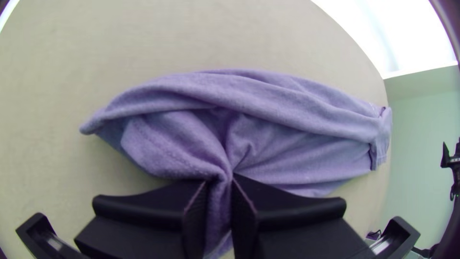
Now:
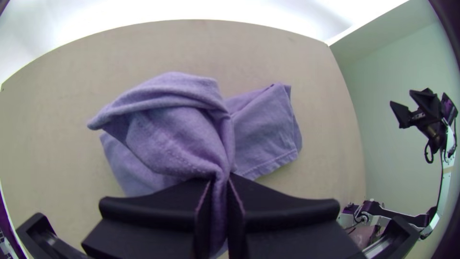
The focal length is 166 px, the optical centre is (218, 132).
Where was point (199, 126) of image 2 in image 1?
moved
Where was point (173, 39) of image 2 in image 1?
[308, 9]
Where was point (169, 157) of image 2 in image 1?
moved
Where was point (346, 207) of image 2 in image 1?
[369, 234]
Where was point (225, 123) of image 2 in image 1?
moved
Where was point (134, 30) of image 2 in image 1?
out of view
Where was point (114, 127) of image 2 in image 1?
on the gripper
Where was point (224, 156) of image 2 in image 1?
on the gripper
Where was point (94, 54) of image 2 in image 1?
out of view
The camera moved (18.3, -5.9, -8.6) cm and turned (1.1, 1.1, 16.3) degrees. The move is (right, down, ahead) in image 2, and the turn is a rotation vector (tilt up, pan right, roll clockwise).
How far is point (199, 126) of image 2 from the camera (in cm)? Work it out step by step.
Same point in image 1: it moved, so can't triangulate
Depth: about 9.4 cm
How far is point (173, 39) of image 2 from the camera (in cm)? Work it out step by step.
Same point in image 1: (308, 9)
Lens distortion: too large to triangulate
Depth: about 29.3 cm
